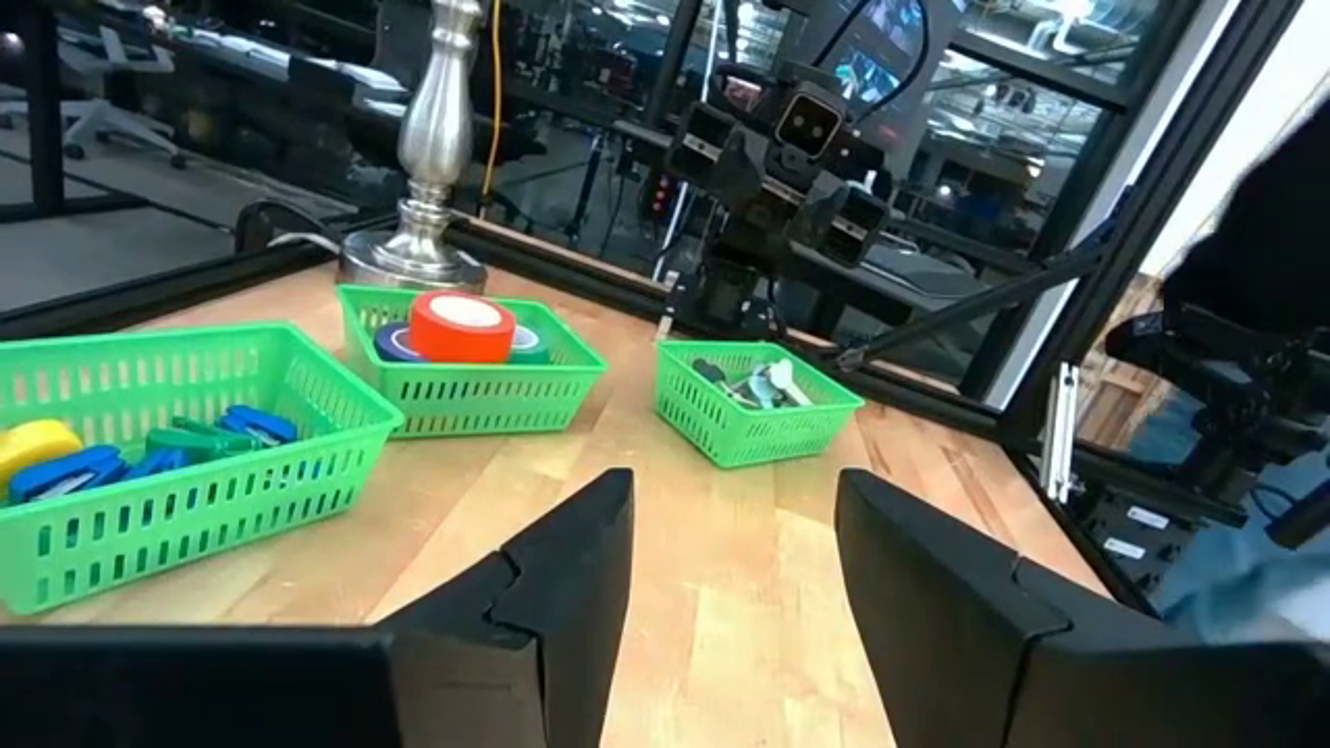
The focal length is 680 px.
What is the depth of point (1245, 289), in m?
0.752
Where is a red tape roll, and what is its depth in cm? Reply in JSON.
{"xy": [460, 333], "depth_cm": 39.2}
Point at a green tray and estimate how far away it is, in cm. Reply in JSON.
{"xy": [94, 539], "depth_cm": 23.6}
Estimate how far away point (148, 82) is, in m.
3.295
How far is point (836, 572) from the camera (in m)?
0.432
